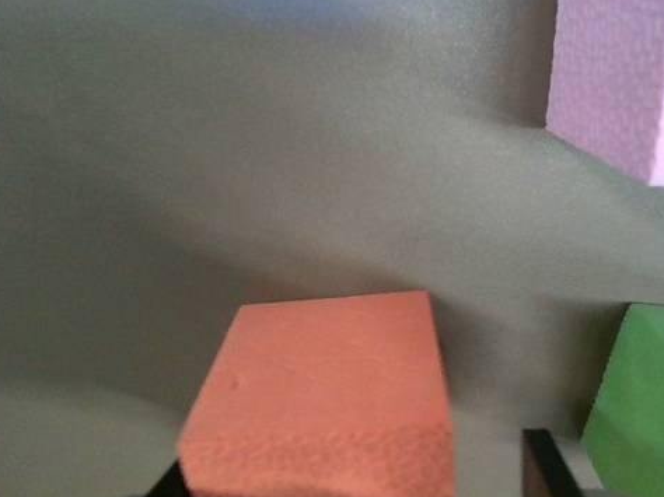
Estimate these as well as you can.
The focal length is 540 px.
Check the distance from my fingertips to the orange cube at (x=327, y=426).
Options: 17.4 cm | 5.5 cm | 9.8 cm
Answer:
5.5 cm
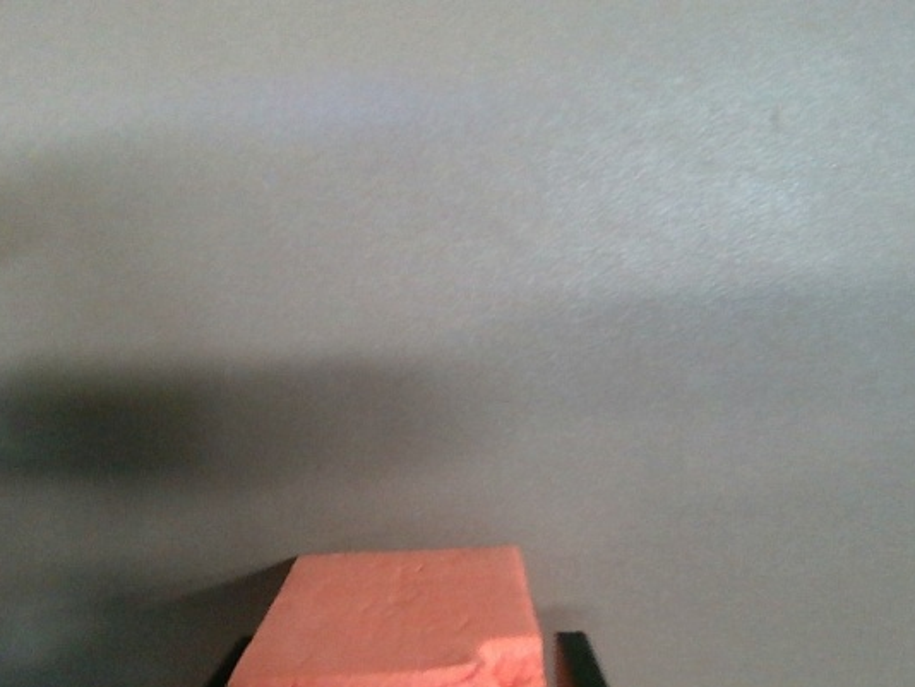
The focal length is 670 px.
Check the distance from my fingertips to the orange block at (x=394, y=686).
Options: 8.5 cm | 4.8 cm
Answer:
4.8 cm
